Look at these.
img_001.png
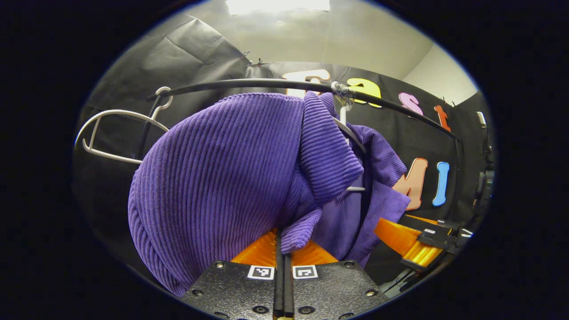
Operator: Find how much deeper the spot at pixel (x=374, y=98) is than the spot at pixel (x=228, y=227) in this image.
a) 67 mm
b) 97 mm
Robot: b) 97 mm
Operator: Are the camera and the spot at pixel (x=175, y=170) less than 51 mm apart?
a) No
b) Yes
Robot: a) No
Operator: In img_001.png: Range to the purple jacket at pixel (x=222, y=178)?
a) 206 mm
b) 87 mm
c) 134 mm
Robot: b) 87 mm
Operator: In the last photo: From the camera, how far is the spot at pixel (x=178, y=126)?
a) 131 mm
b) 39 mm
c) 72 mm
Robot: c) 72 mm
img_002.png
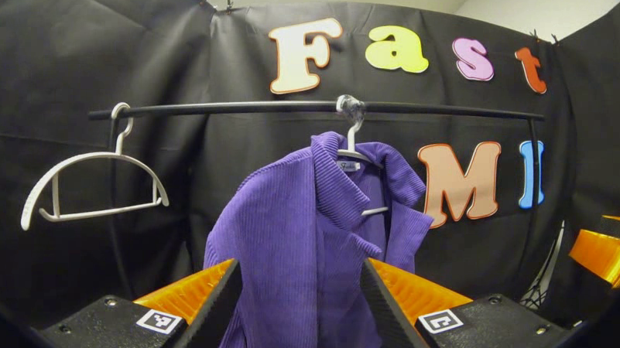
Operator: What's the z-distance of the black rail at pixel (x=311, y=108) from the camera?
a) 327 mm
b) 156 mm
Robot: a) 327 mm
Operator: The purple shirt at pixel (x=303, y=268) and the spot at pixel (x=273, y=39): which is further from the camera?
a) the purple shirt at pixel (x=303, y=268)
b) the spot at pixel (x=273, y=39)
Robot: b) the spot at pixel (x=273, y=39)
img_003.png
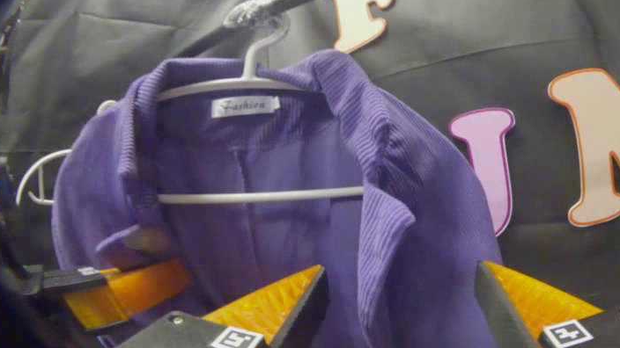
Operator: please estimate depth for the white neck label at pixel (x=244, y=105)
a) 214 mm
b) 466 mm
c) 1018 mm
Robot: a) 214 mm
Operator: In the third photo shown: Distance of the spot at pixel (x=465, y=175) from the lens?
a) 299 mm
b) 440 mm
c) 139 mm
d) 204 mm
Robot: d) 204 mm
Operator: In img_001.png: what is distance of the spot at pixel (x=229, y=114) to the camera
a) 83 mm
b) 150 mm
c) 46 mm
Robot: a) 83 mm
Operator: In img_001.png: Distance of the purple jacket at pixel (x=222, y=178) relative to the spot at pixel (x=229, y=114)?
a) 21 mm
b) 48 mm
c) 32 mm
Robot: b) 48 mm
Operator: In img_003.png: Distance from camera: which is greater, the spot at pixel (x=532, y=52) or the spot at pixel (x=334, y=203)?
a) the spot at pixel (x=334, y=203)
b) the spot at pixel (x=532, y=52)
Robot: b) the spot at pixel (x=532, y=52)
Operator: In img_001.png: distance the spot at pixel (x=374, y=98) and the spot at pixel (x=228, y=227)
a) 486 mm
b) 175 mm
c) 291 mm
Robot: c) 291 mm
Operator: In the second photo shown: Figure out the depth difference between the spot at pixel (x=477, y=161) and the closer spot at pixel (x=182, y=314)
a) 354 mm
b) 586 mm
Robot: b) 586 mm
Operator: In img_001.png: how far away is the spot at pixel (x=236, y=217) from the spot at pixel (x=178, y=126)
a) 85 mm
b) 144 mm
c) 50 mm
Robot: a) 85 mm
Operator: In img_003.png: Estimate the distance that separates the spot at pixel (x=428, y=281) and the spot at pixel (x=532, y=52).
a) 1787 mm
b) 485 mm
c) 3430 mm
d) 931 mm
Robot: b) 485 mm
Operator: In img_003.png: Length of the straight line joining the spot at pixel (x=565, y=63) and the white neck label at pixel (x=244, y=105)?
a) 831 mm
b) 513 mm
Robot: b) 513 mm
